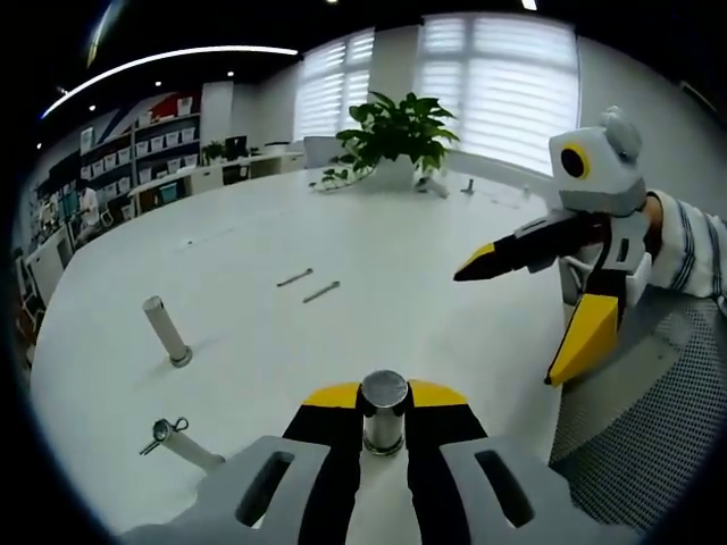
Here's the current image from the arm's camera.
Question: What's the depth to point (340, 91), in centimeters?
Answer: ~262.9 cm

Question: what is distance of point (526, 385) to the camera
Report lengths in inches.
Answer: ~6.8 in

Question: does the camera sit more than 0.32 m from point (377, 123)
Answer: yes

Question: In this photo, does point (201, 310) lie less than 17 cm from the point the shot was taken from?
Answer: no

